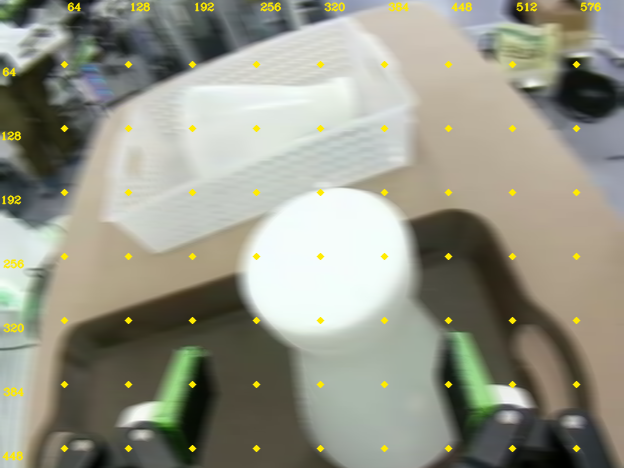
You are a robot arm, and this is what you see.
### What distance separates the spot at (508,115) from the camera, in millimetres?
Around 387 mm

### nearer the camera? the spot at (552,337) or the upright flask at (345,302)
The upright flask at (345,302)

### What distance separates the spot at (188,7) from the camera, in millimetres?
Around 2325 mm

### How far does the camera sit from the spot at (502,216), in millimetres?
Around 318 mm

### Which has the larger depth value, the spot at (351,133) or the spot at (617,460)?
The spot at (351,133)

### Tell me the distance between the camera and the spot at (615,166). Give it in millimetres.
Around 1314 mm

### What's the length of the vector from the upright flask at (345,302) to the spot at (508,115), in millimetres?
Around 375 mm

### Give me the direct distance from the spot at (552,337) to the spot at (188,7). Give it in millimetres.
Around 2788 mm

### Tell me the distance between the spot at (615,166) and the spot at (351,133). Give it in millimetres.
Around 1552 mm

